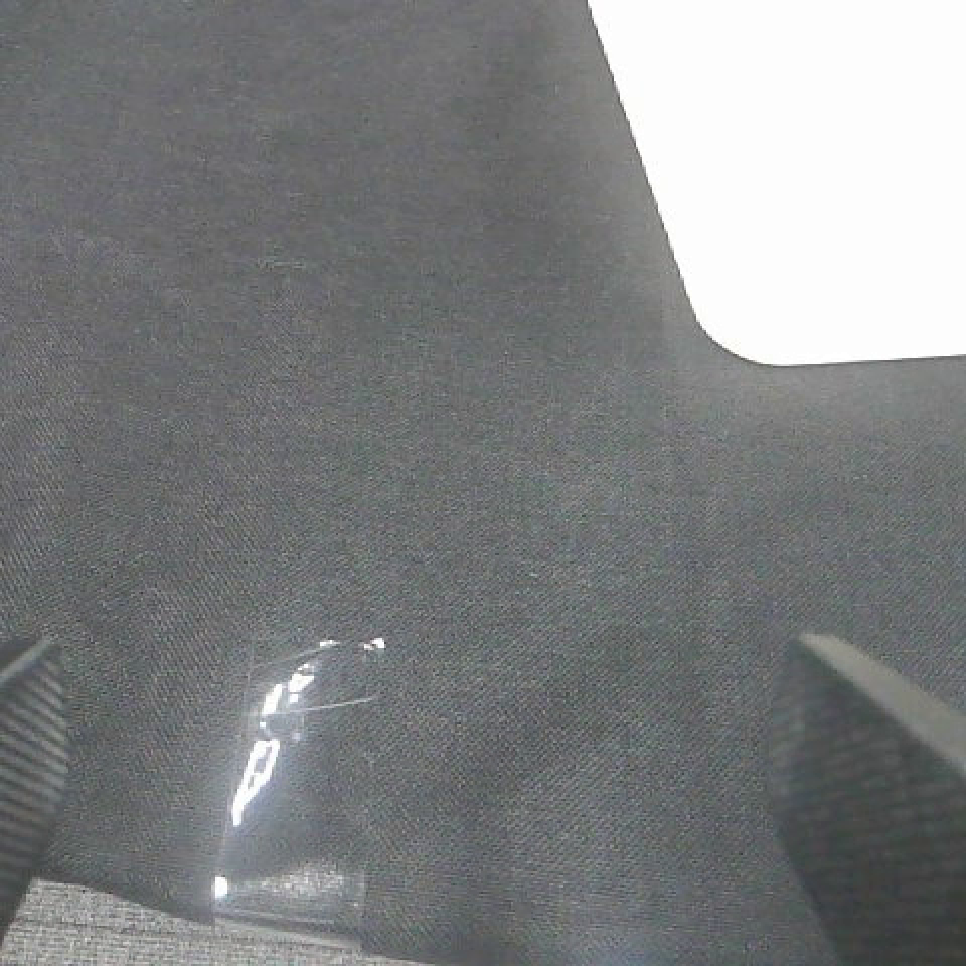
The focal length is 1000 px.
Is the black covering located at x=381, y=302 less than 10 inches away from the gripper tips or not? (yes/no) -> No
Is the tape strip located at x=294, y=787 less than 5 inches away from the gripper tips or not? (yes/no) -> No
